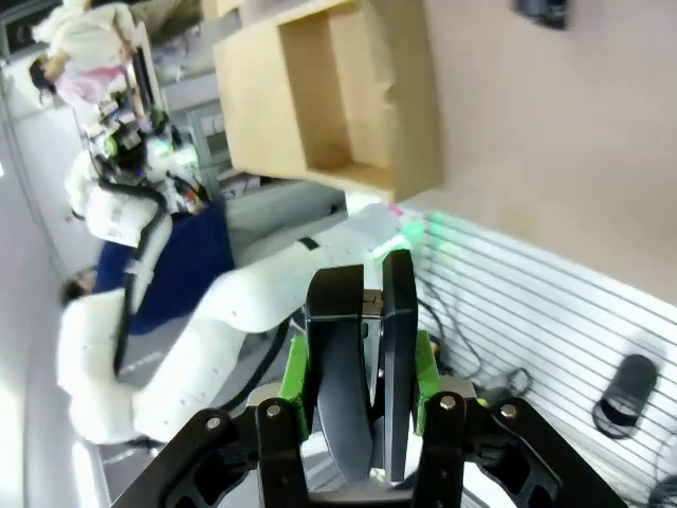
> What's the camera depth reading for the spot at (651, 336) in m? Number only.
0.403
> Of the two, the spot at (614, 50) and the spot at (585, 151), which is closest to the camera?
spot at (614, 50)
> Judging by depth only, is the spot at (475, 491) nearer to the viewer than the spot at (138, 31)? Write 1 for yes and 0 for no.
1
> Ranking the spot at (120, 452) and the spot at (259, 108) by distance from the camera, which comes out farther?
spot at (120, 452)
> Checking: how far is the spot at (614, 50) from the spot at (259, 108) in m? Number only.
0.483
